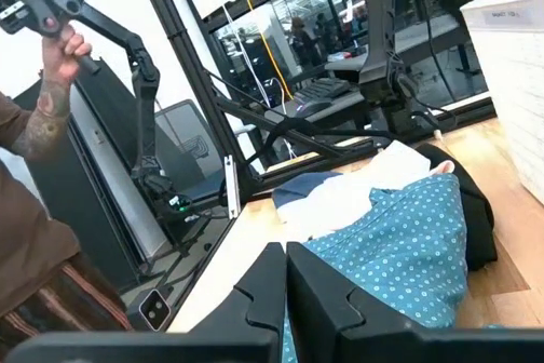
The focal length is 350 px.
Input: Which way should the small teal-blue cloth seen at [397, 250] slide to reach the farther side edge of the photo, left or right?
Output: Left.
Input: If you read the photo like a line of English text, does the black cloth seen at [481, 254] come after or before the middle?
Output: After.
